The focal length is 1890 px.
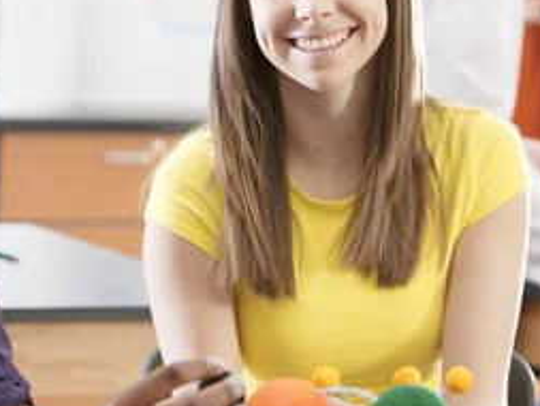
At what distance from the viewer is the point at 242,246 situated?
224 centimetres

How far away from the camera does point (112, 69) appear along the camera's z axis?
16.4ft

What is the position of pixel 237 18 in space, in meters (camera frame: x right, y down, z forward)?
(-0.04, -0.23, 2.31)

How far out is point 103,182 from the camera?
16.1 feet

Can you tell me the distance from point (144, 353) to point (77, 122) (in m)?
1.88

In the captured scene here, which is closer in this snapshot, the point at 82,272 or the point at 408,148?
the point at 408,148

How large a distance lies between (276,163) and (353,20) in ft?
0.67

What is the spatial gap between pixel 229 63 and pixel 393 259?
310 millimetres

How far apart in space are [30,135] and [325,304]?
259 cm

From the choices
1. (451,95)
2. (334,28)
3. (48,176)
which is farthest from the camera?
(48,176)

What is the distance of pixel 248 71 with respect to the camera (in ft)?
7.58

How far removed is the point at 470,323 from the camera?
223 cm

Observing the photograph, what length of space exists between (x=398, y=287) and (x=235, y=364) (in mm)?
214

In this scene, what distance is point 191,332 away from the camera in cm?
222

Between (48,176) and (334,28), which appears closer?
(334,28)

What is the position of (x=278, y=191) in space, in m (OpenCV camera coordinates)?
(0.01, -0.01, 2.29)

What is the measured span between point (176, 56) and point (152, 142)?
0.96 feet

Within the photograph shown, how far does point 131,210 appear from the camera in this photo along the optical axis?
488 centimetres

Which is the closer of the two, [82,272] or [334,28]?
[334,28]

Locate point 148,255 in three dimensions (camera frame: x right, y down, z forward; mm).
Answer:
(-148, 64, 2297)

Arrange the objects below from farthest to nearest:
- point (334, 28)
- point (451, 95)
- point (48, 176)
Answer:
point (48, 176), point (451, 95), point (334, 28)

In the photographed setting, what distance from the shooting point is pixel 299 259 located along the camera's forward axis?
230 centimetres

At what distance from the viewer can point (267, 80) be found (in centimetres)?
233
